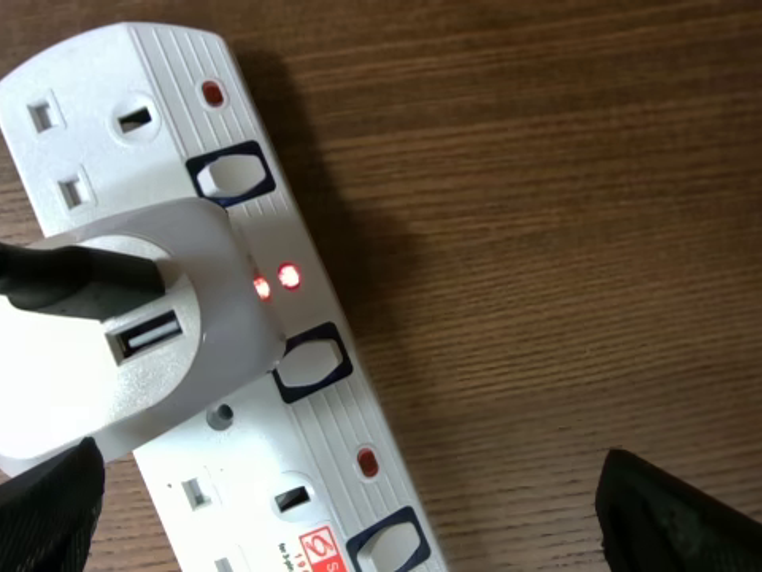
the socket @ (167,80) from fingertips, gripper axes:
Left 5.0 cm, up 6.4 cm, forward 7.6 cm
approach-axis distance from the jaw tips to the white plug @ (72,366):
1.4 cm
required lateral move for the white plug @ (72,366):
Left
tool-frame up/down offset to the white plug @ (72,366):
Up 1.4 cm
